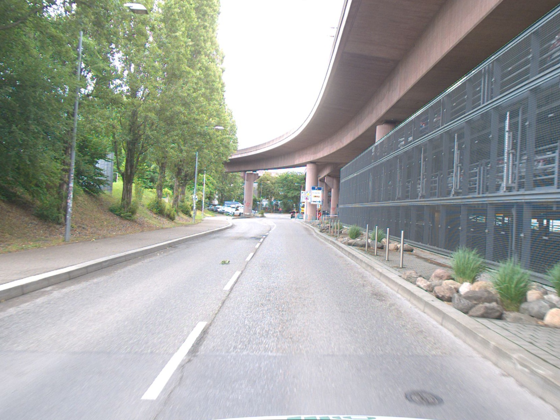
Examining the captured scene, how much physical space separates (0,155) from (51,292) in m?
11.6

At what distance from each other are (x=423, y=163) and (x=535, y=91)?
36.3 feet

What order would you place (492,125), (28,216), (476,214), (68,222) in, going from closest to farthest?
1. (492,125)
2. (476,214)
3. (28,216)
4. (68,222)

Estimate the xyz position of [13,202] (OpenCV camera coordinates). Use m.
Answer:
(-11.11, -0.28, 24.06)

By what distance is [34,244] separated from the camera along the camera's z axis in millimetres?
19263

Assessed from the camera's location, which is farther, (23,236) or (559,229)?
(23,236)

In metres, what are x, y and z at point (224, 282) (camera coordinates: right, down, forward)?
(-1.14, 1.43, 11.69)

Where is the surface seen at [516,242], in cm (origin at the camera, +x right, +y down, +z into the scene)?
(599, 79, 1413)

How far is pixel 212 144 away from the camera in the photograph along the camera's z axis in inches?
1794

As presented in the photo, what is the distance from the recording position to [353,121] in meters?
58.7

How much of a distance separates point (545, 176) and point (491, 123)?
3.50 m

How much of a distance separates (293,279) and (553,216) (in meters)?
5.85

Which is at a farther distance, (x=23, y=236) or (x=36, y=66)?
(x=23, y=236)

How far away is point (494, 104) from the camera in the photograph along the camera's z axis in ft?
52.4

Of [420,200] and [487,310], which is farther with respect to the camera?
[420,200]

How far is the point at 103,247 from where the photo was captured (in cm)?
1826

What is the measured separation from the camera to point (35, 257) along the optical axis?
1425 cm

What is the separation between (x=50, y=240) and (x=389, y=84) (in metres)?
26.0

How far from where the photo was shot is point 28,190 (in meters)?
24.1

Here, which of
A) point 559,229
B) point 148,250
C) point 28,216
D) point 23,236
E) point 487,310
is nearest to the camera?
point 487,310

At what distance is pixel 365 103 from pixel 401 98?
1548 cm

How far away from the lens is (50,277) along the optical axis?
10751 millimetres

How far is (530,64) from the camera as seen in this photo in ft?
45.0
